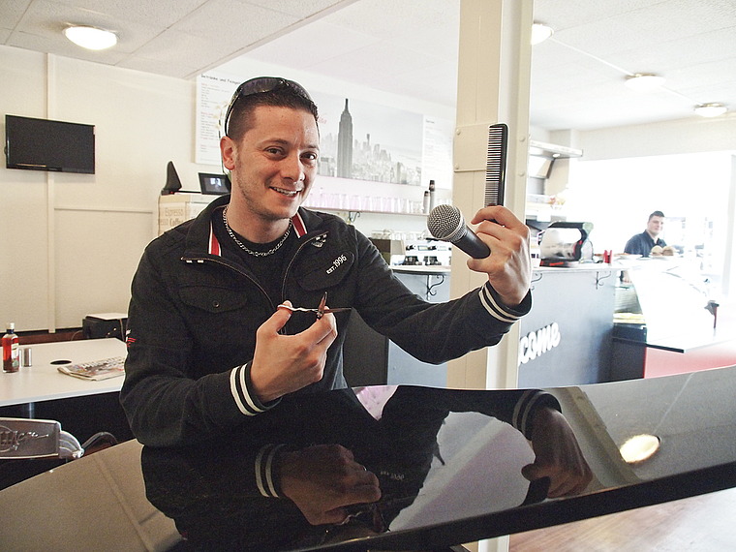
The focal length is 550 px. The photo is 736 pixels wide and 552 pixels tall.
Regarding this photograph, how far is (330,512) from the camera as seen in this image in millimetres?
622

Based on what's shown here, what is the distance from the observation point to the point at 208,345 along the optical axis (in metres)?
1.35

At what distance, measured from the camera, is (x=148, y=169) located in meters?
5.13

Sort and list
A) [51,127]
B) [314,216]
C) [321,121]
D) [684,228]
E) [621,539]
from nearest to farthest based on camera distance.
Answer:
[314,216] → [621,539] → [51,127] → [321,121] → [684,228]

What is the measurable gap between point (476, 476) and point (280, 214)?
86cm

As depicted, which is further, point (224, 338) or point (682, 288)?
point (682, 288)

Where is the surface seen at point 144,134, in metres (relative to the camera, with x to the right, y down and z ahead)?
(-2.08, -1.32, 5.08)

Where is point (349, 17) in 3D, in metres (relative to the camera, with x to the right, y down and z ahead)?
(-0.15, -2.03, 4.30)

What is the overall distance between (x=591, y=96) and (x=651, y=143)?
2125mm

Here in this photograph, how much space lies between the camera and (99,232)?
16.2ft

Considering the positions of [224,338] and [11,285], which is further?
[11,285]

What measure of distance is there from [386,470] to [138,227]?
4.95m

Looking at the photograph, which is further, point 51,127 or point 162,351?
point 51,127

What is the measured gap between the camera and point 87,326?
4.39 meters

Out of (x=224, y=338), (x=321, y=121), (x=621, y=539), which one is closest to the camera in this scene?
(x=224, y=338)

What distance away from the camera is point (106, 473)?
2.57 ft

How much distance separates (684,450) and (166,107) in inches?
209

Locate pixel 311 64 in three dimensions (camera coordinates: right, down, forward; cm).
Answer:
(-59, -220, 568)

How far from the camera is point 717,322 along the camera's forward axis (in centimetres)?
499

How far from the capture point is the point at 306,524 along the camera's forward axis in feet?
1.97

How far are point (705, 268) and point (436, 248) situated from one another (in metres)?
5.31

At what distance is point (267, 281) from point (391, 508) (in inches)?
37.1

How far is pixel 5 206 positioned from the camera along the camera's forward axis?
14.7ft
